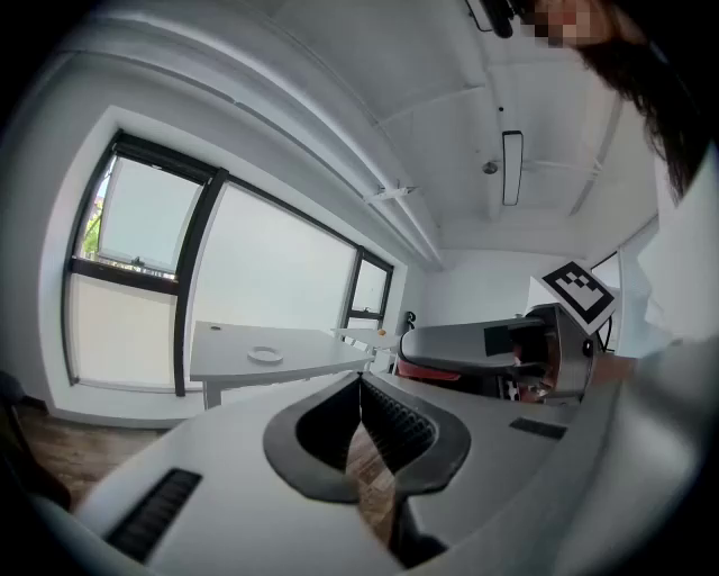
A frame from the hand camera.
1. Estimate how far from the lens pixel (271, 304) is.
About 1.41 m
2. Does this frame include the plate? True or false?
True
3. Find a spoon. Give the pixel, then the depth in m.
No spoon in this image
